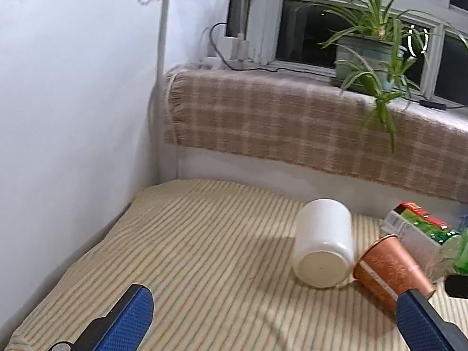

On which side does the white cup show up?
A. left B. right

B

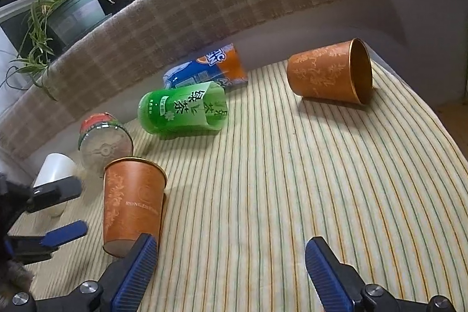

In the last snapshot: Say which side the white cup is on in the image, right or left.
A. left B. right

A

